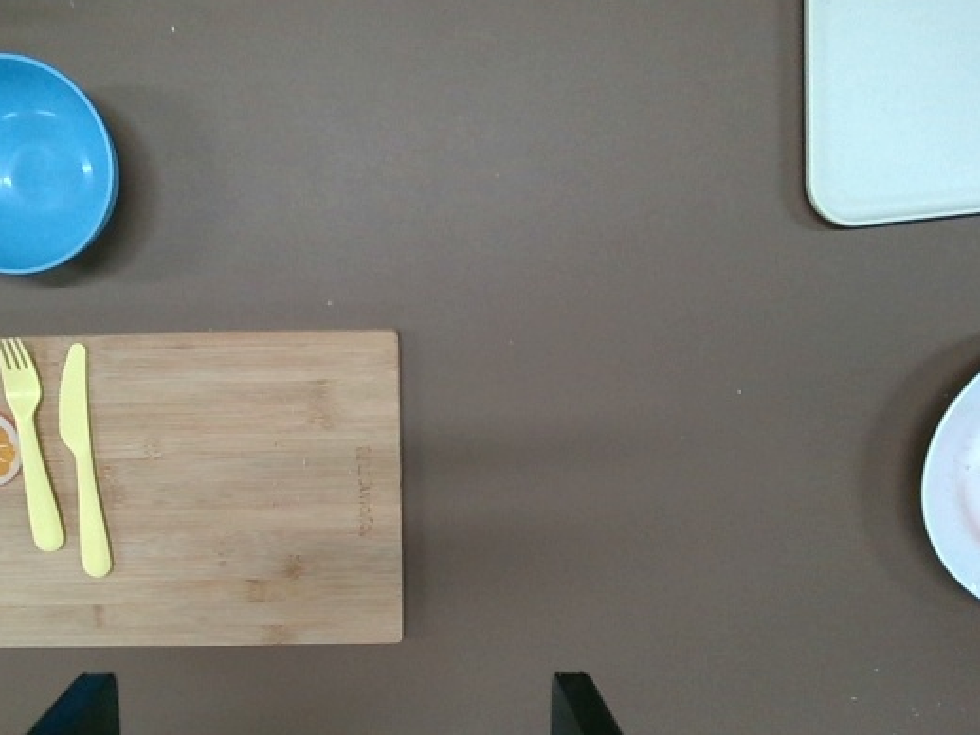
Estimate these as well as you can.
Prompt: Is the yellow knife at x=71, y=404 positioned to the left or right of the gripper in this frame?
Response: Left.

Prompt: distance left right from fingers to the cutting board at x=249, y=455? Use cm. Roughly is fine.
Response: Left: 9 cm.

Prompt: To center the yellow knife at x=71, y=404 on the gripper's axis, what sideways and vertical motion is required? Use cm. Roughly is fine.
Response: Left: 21 cm; up: 4 cm.

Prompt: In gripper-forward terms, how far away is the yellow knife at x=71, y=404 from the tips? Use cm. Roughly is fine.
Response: 37 cm.

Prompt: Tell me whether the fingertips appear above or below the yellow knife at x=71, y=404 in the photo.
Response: Below.

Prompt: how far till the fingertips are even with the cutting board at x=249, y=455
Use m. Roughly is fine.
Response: 0.37 m.

